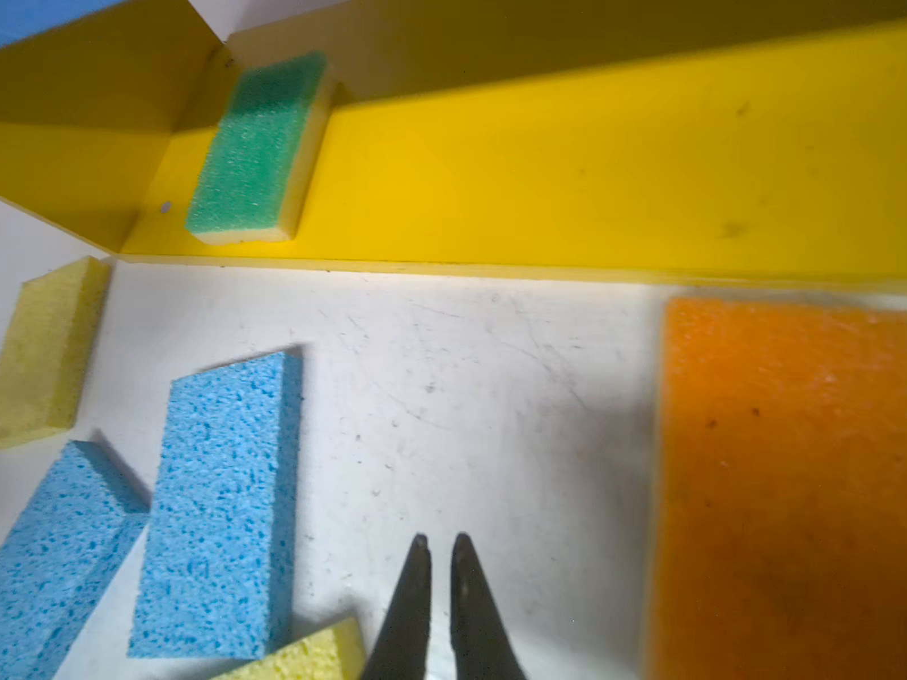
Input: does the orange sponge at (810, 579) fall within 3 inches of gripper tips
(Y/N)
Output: N
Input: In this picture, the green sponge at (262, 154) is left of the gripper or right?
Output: left
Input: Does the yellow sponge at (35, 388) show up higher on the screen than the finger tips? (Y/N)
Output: Y
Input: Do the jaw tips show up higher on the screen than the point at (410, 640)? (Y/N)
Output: Y
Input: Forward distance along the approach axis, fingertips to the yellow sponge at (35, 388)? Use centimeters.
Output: about 16 centimeters
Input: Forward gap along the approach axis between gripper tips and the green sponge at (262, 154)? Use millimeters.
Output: about 185 millimeters
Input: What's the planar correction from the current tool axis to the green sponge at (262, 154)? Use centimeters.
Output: left: 10 centimeters, up: 8 centimeters
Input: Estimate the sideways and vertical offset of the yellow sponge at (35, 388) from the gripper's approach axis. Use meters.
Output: left: 0.27 meters, down: 0.06 meters
